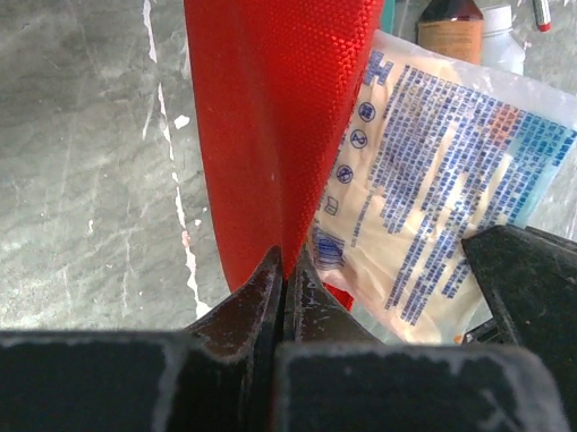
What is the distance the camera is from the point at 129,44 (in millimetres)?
226

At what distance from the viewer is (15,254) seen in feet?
0.736

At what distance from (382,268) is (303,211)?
1.30 inches

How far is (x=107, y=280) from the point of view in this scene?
25.1 centimetres

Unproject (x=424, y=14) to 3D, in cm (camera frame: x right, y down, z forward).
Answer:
(9.6, -14.3, 30.5)

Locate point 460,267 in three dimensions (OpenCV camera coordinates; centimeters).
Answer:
(4.6, 1.4, 11.6)

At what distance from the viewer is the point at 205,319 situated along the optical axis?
9.0cm

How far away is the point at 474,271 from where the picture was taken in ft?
0.364

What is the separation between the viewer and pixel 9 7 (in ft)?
0.650

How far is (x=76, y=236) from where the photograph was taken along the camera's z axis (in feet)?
0.778

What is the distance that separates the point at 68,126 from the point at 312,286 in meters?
0.173

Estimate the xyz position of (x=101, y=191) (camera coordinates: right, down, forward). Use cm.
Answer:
(-9.8, -1.3, 23.7)

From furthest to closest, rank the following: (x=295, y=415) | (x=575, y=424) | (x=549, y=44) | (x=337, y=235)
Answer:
(x=549, y=44), (x=337, y=235), (x=575, y=424), (x=295, y=415)

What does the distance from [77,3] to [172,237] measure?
129 mm

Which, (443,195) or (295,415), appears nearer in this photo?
(295,415)

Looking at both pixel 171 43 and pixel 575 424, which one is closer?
pixel 575 424

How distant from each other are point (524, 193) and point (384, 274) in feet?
0.147

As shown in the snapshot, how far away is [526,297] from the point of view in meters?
0.101

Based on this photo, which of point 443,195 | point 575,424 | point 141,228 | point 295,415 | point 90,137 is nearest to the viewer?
point 295,415

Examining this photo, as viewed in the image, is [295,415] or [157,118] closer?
[295,415]

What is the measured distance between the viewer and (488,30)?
12.57 inches

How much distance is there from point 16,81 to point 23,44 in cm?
1.7

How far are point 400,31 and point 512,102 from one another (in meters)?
0.238
